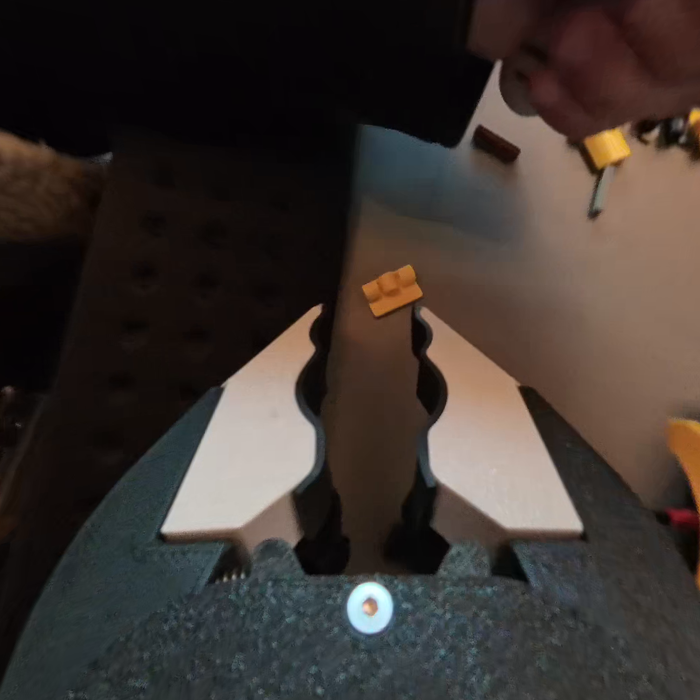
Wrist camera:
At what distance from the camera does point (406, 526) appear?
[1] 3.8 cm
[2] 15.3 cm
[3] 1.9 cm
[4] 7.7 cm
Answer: 2
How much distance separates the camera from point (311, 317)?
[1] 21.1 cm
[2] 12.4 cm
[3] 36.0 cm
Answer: 2
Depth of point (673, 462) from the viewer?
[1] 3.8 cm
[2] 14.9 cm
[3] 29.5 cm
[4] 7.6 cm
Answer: 2
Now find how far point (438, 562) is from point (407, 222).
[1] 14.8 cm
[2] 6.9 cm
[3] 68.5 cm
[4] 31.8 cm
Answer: 1
